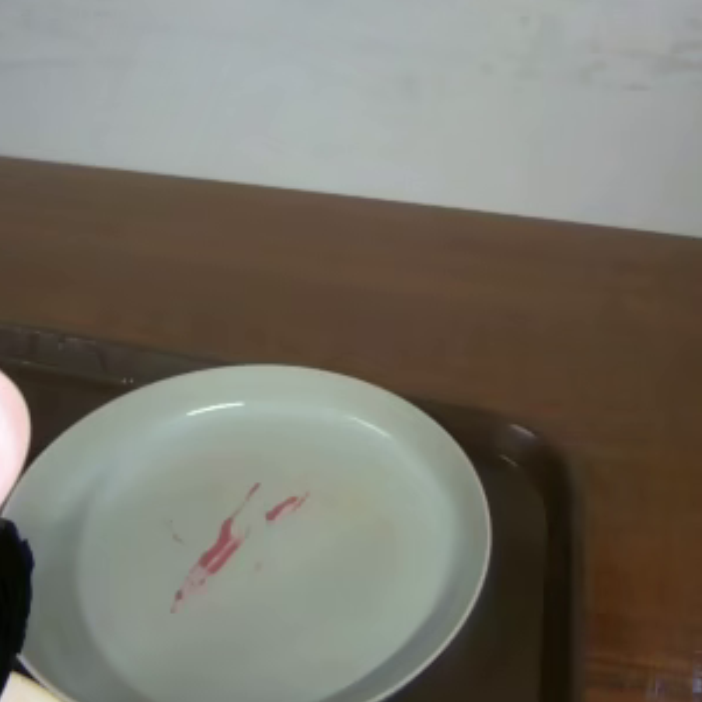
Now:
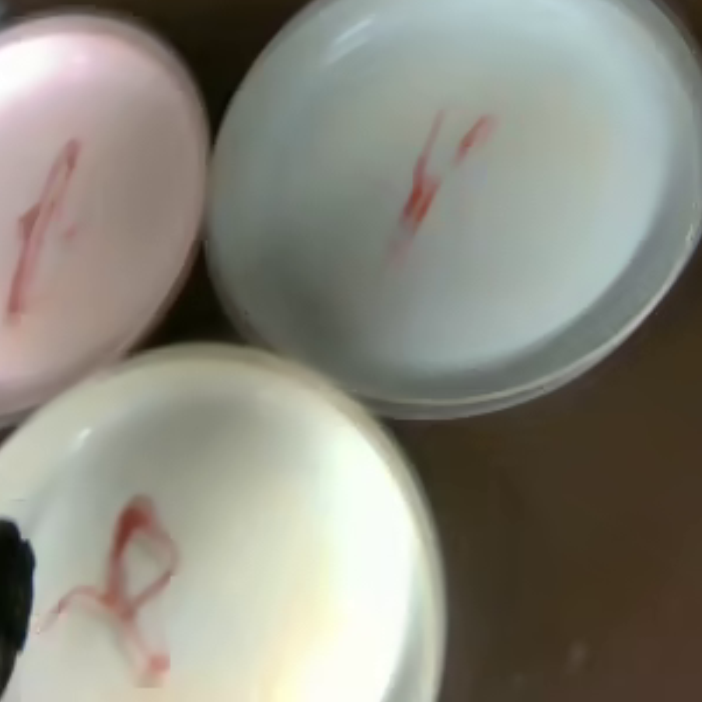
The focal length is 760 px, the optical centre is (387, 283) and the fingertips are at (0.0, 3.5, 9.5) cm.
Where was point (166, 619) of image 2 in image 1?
out of view
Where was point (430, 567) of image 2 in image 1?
out of view
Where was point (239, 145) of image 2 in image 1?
[49, 474]
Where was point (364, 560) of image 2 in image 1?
out of view
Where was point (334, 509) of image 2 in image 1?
out of view
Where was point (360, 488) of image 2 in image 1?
out of view
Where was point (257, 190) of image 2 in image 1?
[53, 522]
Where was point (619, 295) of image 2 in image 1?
[403, 659]
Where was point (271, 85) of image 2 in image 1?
[100, 431]
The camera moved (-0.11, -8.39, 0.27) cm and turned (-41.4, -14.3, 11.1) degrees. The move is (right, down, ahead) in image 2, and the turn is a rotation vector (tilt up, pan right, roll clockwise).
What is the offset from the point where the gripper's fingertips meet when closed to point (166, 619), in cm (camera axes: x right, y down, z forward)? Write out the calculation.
In image 1: out of view, so can't triangulate
Depth ≈ 26.4 cm
Right of the camera = (x - centre x) * depth / focal length = (166 - 387) * 26.4 / 760 = -7.7 cm
Down from the camera = (y - centre y) * depth / focal length = (619 - 283) * 26.4 / 760 = 11.7 cm
Offset = (right, down, depth) - fingertips = (-7.7, 11.7, 26.4) - (0.0, 3.5, 9.5) = (-7.7, 8.2, 16.9) cm
Between the fingers? no
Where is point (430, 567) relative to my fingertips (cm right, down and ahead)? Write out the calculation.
In image 1: out of view, so can't triangulate
Depth ≈ 24.5 cm
Right of the camera = (x - centre x) * depth / focal length = (430 - 387) * 24.5 / 760 = 1.4 cm
Down from the camera = (y - centre y) * depth / focal length = (567 - 283) * 24.5 / 760 = 9.2 cm
Offset = (right, down, depth) - fingertips = (1.4, 9.2, 24.5) - (0.0, 3.5, 9.5) = (1.4, 5.7, 15.0) cm
Between the fingers? no
